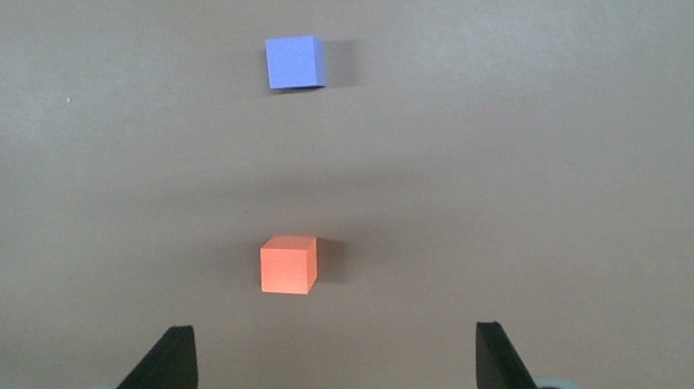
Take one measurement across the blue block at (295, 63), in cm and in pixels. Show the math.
Real span ≈ 6.3 cm
Edge pixels: (293, 37), (298, 88)
Span in pixels = √((298 - 293)² + (88 - 37)²) = 51 px
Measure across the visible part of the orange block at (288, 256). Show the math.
Real span ≈ 7.6 cm
Edge pixels: (288, 236), (288, 292)
Span in pixels = 292 - 236 = 56 px
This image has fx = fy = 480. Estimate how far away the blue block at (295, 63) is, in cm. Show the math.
Depth = focal length · real span / span in pixels = 480 · 6.3 / 51 = 59.3 cm
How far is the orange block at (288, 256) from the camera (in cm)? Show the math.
Depth = focal length · real span / span in pixels = 480 · 7.6 / 56 = 65.1 cm
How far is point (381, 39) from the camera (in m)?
0.625
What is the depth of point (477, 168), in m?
0.633
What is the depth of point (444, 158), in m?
0.636
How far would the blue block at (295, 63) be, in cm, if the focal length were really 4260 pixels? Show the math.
Depth = focal length · real span / span in pixels = 4260 · 6.3 / 51 = 526.2 cm
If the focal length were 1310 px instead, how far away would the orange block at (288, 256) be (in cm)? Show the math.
Depth = focal length · real span / span in pixels = 1310 · 7.6 / 56 = 177.8 cm
